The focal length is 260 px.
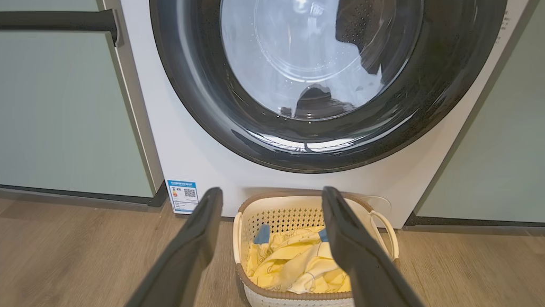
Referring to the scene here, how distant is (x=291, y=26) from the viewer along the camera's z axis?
1.308 feet

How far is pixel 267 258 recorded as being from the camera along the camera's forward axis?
1.712 feet

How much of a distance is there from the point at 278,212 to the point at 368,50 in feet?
1.248

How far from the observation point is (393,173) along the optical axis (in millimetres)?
548

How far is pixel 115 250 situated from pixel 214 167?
33.8 cm

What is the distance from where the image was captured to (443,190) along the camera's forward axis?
57.2cm

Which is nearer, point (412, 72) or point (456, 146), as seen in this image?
point (412, 72)

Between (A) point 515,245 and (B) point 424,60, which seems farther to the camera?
(A) point 515,245

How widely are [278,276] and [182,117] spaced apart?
13.94 inches

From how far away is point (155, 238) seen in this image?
656 millimetres

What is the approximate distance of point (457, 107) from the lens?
1.463 ft

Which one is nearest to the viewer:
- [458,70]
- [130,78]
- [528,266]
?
[458,70]

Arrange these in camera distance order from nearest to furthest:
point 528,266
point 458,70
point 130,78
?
point 458,70, point 130,78, point 528,266

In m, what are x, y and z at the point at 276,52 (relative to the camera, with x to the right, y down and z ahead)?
(0.007, -0.165, 0.423)

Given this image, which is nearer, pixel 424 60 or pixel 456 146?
pixel 424 60

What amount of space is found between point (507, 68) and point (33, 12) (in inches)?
29.85

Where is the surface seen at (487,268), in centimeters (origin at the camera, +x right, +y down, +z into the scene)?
(53.0, 28.4, 61.4)

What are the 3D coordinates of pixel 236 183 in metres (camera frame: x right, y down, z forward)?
(-0.082, 0.070, 0.593)

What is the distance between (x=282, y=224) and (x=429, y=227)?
425mm

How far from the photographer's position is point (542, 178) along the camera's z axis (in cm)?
54.1

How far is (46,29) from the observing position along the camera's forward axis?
1.340 ft

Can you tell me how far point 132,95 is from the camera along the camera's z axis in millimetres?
478

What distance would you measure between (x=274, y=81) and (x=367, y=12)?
0.175 m
